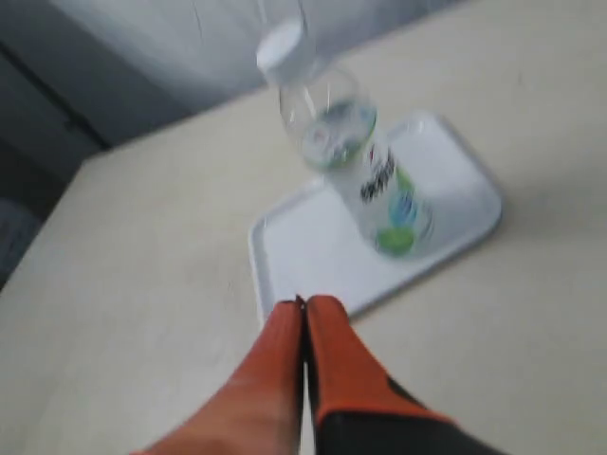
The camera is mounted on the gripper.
[request] Am I right that the bottle is wider than 0.047 meters? Answer yes or no.
[reply] yes
[request] Find the distance between the bottle and the camera. Measure in m.
[reply] approximately 0.333 meters
[request] Distance of the bottle near [329, 118] relative to the tray near [308, 250] (m)?
[reply] approximately 0.225 meters
